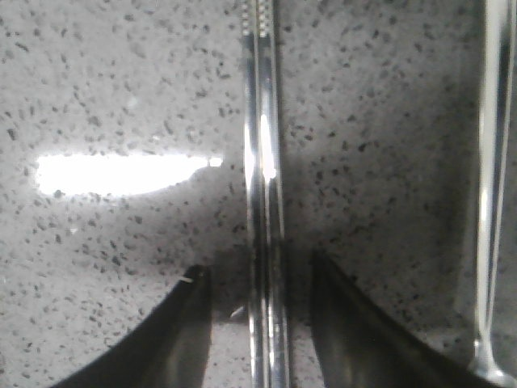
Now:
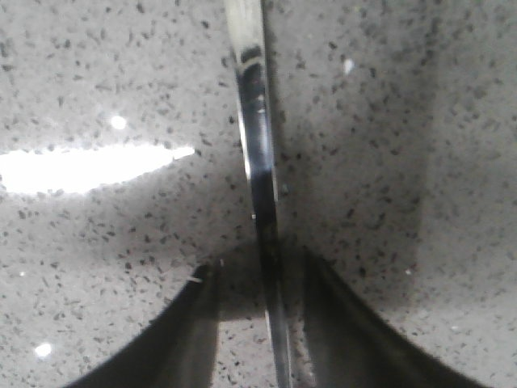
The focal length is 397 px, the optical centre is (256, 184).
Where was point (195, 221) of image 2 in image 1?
[402, 126]
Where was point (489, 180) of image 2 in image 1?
out of view
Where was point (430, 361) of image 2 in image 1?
on the gripper
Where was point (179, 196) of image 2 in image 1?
[391, 96]
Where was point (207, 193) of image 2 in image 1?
[421, 93]
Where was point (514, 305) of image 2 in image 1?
out of view
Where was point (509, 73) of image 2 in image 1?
out of view
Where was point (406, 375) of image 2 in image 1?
on the gripper
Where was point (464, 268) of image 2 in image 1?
out of view
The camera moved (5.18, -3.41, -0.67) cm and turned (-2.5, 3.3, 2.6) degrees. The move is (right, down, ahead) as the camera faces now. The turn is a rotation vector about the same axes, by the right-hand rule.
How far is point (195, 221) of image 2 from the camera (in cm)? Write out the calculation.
Match in image 1: (402, 126)
Lens distortion: small
With the camera's turn undone = (402, 126) rotated by (2.5, -3.3, -2.6) degrees = (374, 103)
Shift in x = 374 - 195 = 179 px
Pixels from centre = 374 - 256 = 118 px
Depth = (focal length × move right - pixels from centre × move ahead) / shift = (397 × 5.18 - 118 × (-0.67)) / 179 = (2056.46 - (-79.06)) / 179 = 2135.52 / 179 = 11.9 cm
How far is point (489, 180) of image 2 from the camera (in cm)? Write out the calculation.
Match in image 1: out of view, so can't triangulate
Estimated depth ≈ 11.9 cm
